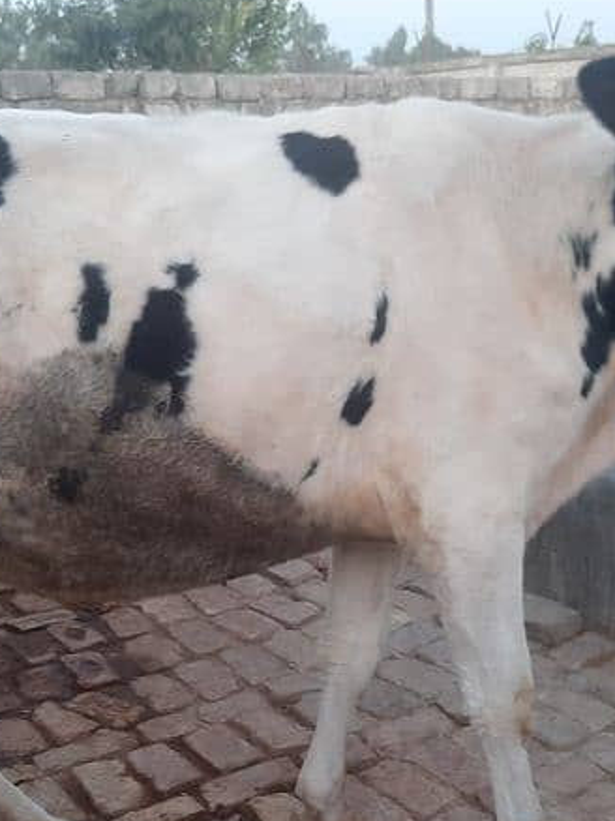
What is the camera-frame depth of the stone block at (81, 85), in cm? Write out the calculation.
Edge pixels: (54, 86), (105, 88)
Actual size across the view ≈ 31.8 cm
Size in the image = √((105 - 54)² + (88 - 86)²) = 51 px
Focal length ≈ 1170 px
Distance from the camera = focal length × actual size / size in the image = 1170 × 31.8 / 51 = 729.5 cm
